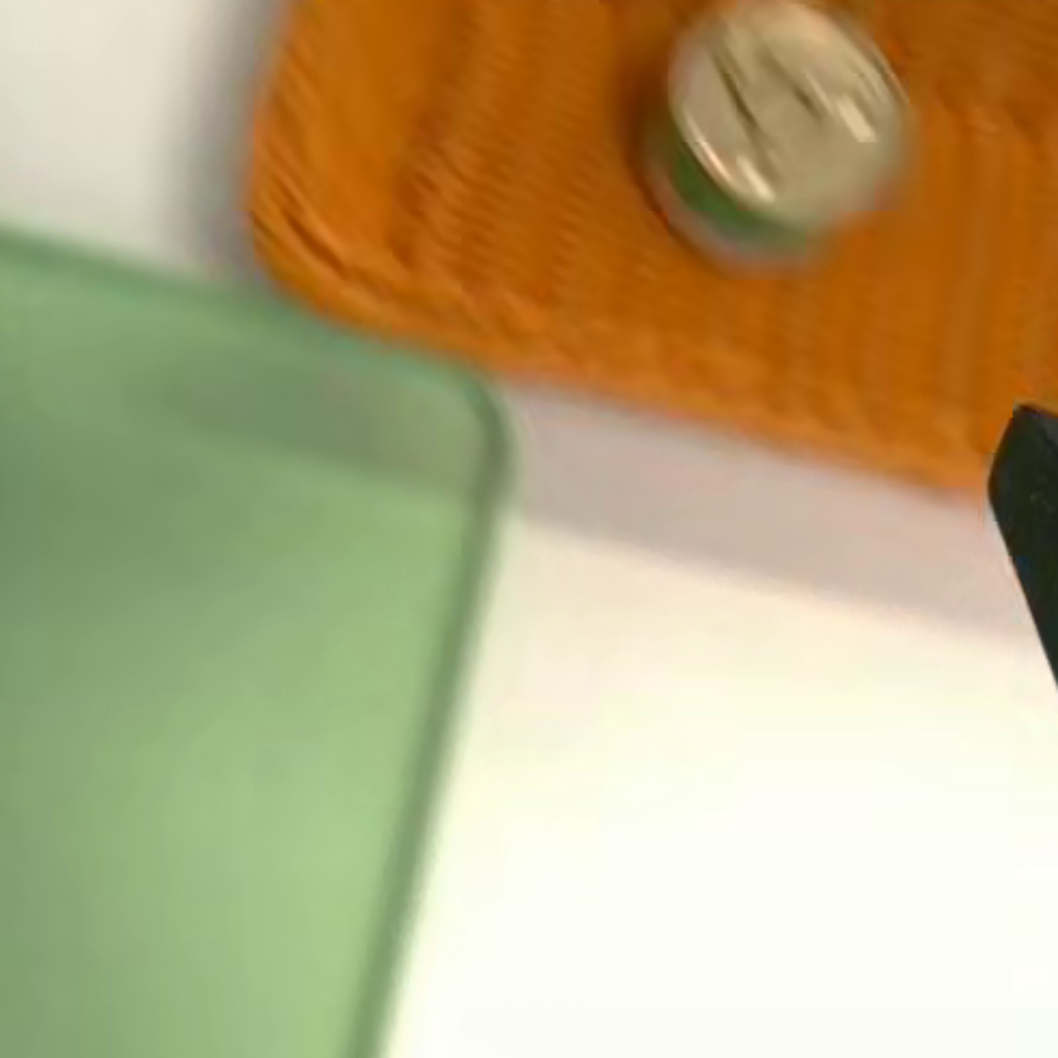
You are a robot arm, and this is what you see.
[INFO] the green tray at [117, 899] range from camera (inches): 14.1
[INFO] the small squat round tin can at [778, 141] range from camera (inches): 15.1
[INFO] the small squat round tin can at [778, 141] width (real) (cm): 7.3
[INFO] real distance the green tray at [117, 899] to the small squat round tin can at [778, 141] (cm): 27.0
